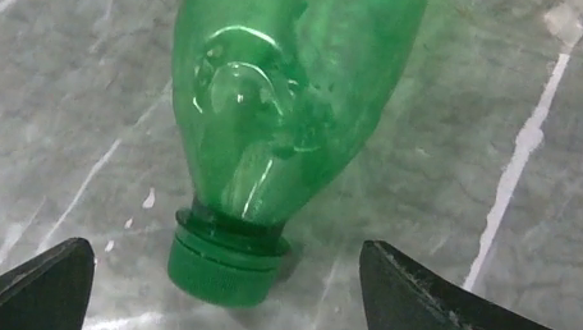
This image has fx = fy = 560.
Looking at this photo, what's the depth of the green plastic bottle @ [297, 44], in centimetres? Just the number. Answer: 12.4
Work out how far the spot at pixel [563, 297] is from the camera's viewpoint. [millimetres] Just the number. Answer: 149
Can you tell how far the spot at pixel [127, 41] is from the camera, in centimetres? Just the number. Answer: 19.2
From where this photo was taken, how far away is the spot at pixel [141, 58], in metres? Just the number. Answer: 0.189
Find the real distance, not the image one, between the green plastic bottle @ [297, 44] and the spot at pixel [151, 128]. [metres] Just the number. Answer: 0.079
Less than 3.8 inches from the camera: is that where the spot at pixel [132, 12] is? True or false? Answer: false
